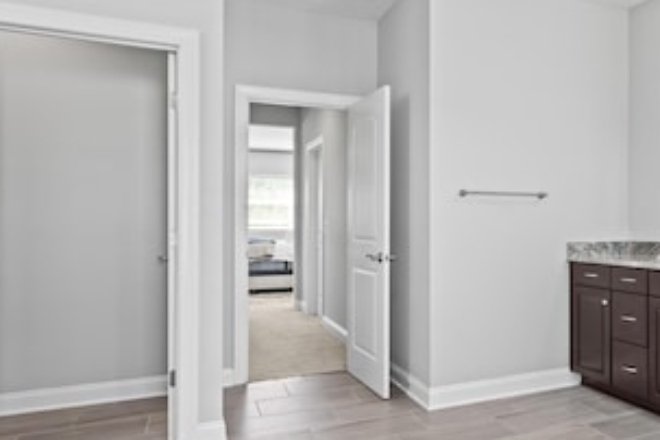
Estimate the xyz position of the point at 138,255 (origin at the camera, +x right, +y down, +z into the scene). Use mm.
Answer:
(-1178, 236, 4138)

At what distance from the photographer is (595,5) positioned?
3796 mm

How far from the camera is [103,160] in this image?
407cm

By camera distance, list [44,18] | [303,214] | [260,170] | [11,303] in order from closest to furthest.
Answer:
[44,18]
[11,303]
[303,214]
[260,170]

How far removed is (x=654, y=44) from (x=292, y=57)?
2.64 m

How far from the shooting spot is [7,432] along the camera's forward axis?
3.59 meters

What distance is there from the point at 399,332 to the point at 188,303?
1.58 meters

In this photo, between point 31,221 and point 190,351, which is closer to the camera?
point 190,351

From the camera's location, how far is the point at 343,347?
210 inches

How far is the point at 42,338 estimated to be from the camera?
13.1 feet

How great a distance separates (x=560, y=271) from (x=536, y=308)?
0.32 m

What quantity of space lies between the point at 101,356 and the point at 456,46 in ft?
9.85

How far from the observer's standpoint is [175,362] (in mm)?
3169

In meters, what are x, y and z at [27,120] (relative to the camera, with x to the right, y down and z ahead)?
(-1.73, -0.60, 3.95)

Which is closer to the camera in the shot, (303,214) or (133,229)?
(133,229)

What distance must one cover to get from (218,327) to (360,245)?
134 cm

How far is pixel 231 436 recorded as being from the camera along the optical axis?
3.25 meters

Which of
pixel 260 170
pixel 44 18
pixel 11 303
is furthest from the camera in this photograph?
pixel 260 170

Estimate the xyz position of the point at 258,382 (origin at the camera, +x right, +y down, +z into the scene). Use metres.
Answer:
(-0.45, 1.17, 4.34)

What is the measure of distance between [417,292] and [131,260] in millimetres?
1877

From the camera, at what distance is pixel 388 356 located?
385cm

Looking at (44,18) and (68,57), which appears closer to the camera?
(44,18)

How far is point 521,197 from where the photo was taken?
365 cm
